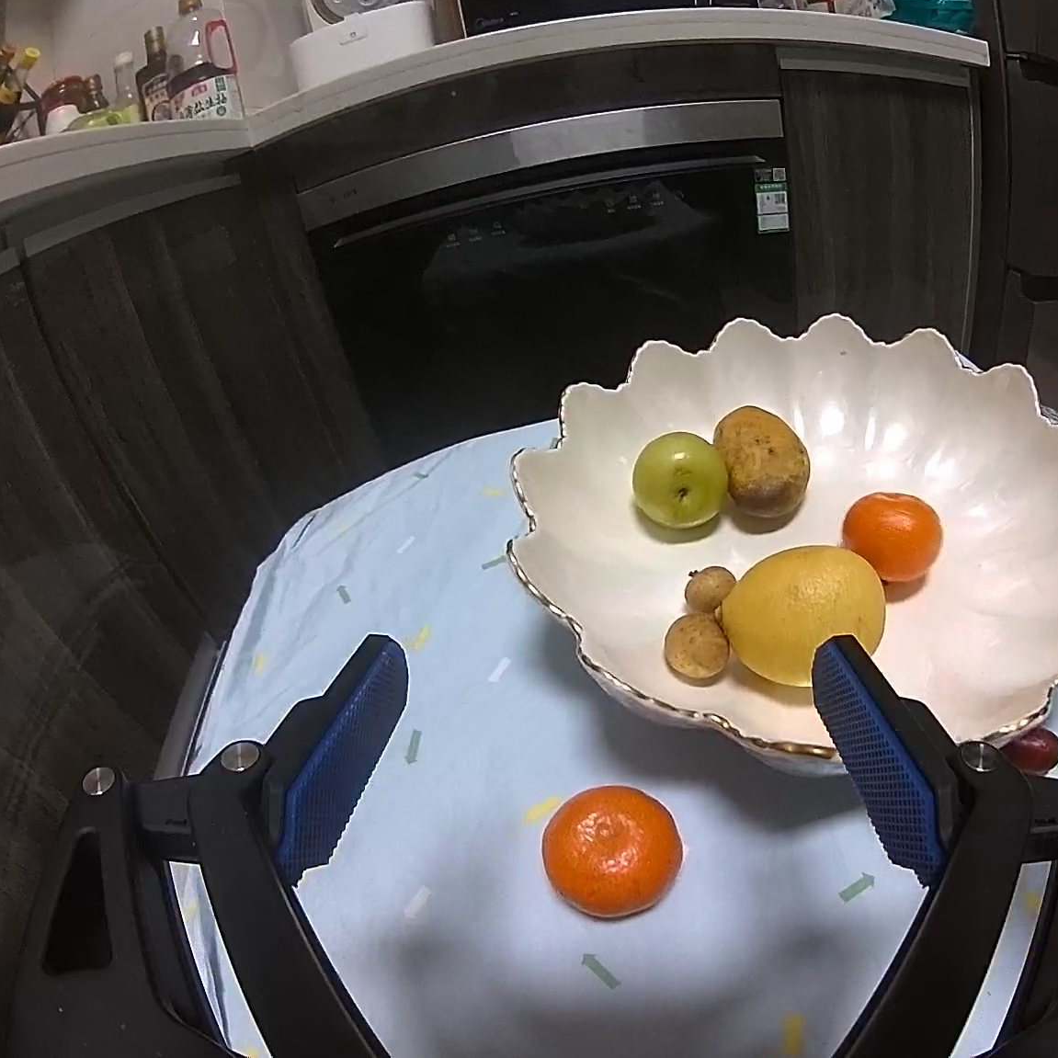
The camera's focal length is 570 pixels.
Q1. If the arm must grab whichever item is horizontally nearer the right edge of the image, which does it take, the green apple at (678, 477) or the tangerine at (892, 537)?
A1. The tangerine

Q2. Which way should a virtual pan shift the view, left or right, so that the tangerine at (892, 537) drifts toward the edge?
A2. Left

